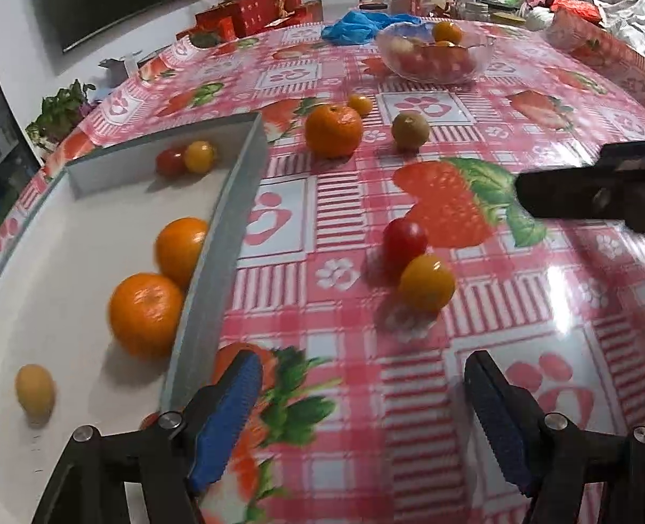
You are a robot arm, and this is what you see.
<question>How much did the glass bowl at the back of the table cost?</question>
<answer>Can't tell from a photo.</answer>
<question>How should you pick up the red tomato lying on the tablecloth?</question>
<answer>Close the gripper gently around it so the soft skin doesn't split.</answer>
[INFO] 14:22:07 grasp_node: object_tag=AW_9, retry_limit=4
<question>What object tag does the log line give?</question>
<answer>The object tag in the log is AW_9.</answer>
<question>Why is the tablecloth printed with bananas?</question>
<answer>It's printed with strawberries, not bananas.</answer>
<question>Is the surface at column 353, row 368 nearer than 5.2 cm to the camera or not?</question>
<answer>No</answer>
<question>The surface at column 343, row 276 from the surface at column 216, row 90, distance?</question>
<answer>33.0 cm</answer>
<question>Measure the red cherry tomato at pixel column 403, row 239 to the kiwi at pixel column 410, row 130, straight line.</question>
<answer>Straight line: 9.7 cm.</answer>
